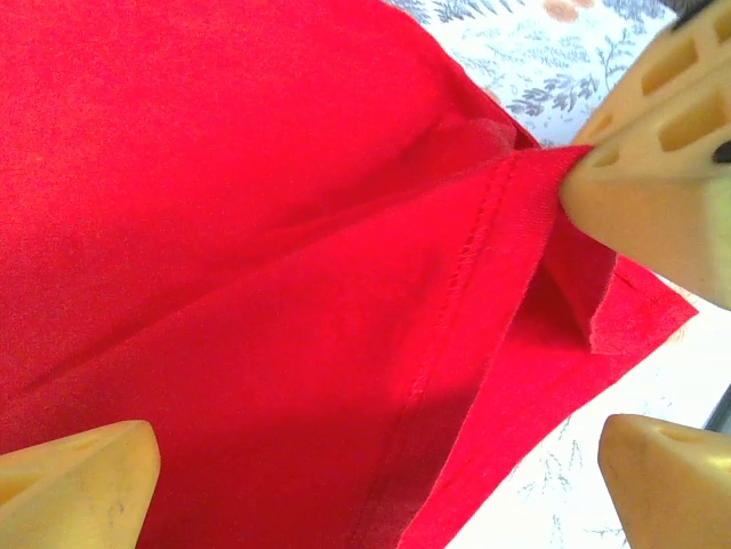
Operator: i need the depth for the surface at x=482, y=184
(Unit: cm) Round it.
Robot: 10cm.
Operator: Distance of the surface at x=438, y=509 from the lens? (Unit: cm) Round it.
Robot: 21cm.
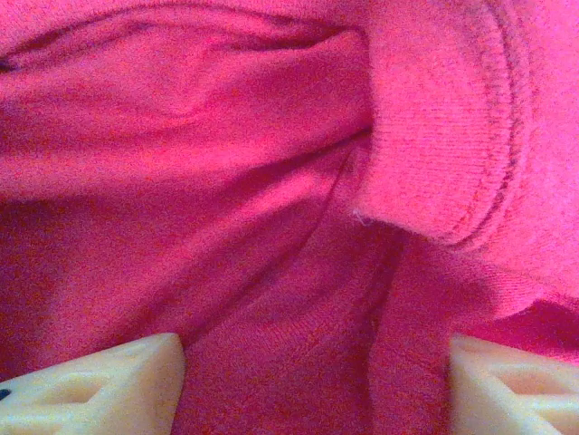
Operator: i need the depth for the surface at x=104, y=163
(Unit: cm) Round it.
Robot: 9cm.
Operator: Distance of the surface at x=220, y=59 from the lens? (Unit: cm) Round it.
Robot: 9cm.
